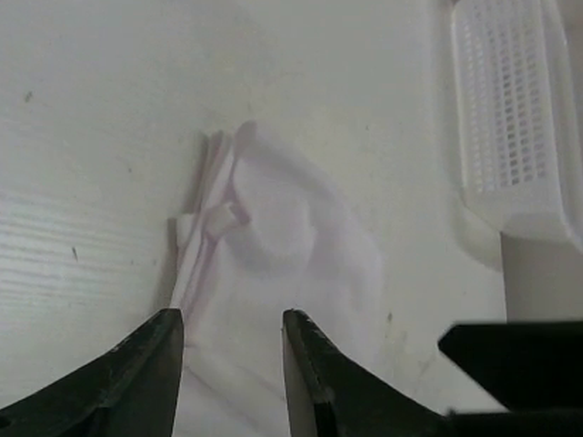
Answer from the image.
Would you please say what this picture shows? A robot gripper's dark fingers are over a crumpled pale pink cloth on a light surface, with part of a white perforated plastic container at the upper right.
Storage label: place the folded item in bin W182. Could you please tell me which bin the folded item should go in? Bin W182
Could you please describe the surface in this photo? It is a pale, smooth-looking surface with a few small dark marks on it.
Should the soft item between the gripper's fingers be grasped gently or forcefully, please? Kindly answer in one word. Gently
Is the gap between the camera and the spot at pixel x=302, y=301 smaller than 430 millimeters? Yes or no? yes
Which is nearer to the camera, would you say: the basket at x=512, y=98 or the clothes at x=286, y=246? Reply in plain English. In this photo, of the basket at x=512, y=98 and the clothes at x=286, y=246, the one closer to the camera is the clothes.
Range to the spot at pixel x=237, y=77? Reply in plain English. The depth of the spot at pixel x=237, y=77 is 336 millimeters.
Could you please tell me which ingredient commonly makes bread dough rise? Yeast
